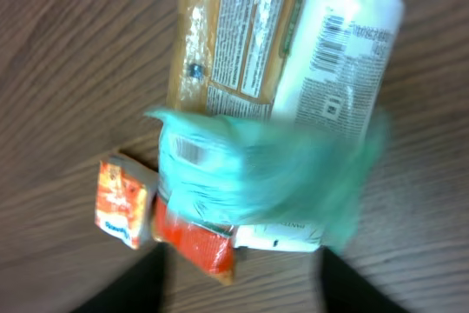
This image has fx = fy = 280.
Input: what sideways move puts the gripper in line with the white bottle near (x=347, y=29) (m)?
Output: Estimate: 0.049 metres to the right.
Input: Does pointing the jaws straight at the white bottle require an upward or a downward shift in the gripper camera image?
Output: Needs to go up.
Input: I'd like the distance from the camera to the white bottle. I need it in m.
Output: Roughly 0.134 metres from the viewpoint.
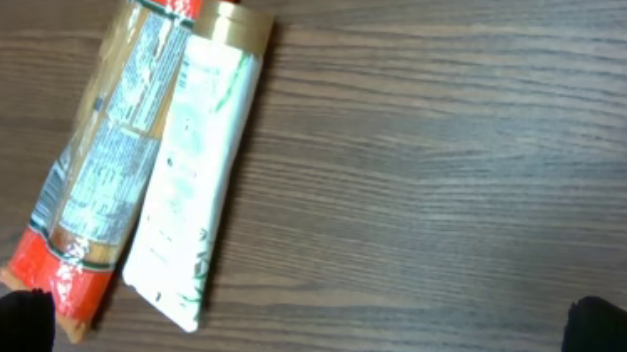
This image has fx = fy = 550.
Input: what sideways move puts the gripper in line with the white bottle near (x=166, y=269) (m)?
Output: Estimate: 0.096 metres to the left.
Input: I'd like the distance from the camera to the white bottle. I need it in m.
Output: Roughly 0.362 metres from the viewpoint.
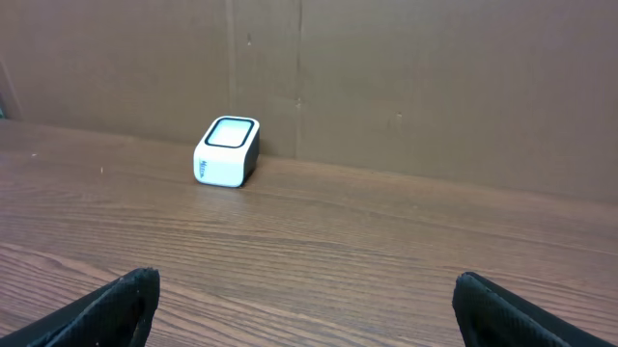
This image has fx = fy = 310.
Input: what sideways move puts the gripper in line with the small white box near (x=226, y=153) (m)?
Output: Estimate: 0.135 metres to the left.
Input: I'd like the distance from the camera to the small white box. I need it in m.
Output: Roughly 0.517 metres from the viewpoint.
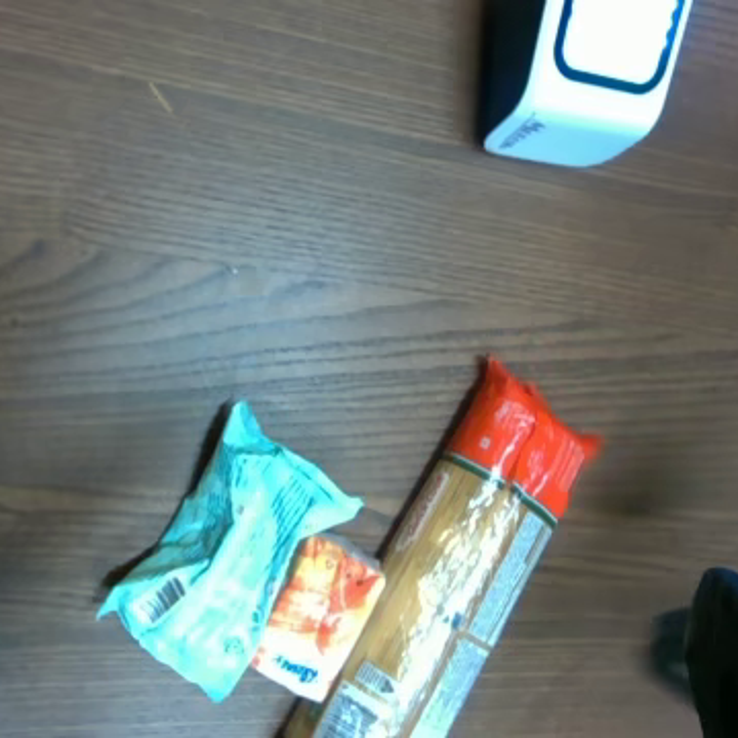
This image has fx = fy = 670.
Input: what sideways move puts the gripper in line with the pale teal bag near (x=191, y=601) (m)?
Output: Estimate: 0.065 metres to the left.
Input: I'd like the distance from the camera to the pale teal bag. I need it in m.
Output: Roughly 0.324 metres from the viewpoint.
